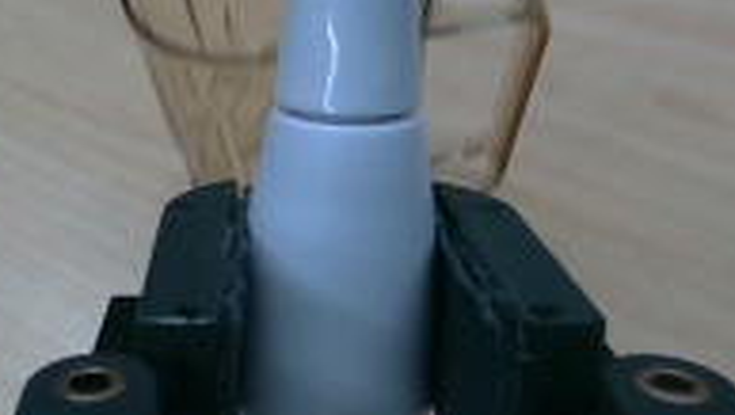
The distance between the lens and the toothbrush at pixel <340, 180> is 0.09m.
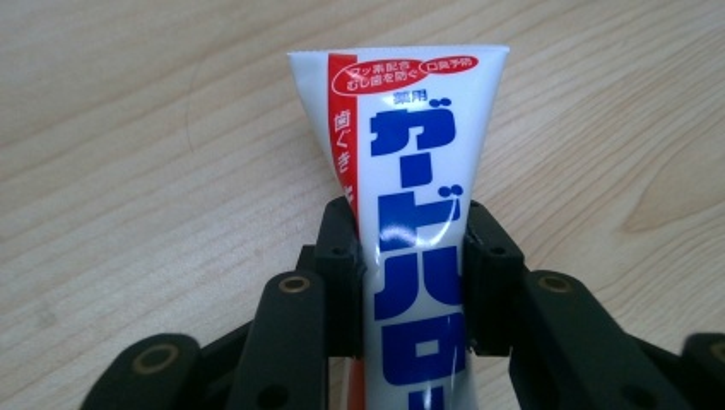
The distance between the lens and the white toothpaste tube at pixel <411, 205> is 0.08m.
